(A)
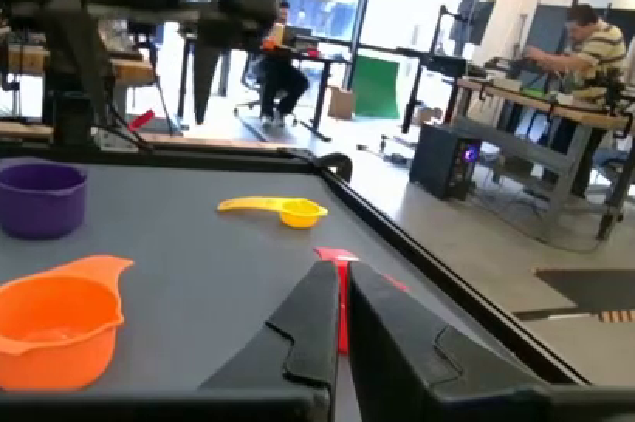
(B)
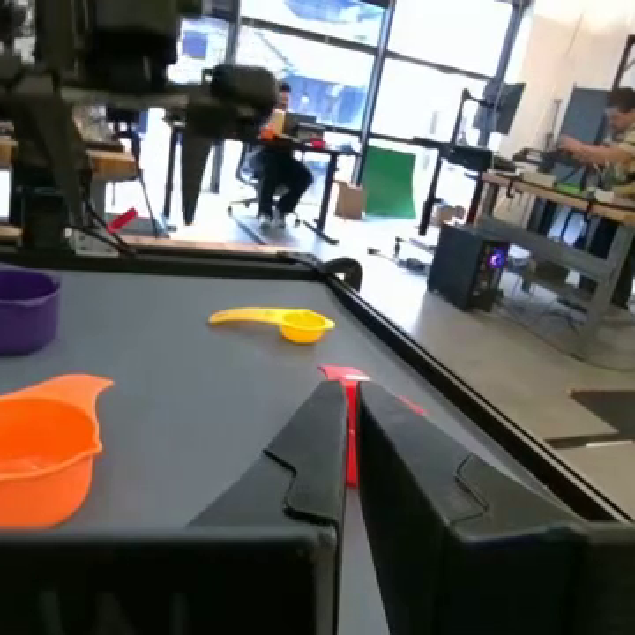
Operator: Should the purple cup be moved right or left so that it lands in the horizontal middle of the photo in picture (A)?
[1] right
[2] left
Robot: 1
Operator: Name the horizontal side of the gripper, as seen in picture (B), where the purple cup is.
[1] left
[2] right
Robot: 1
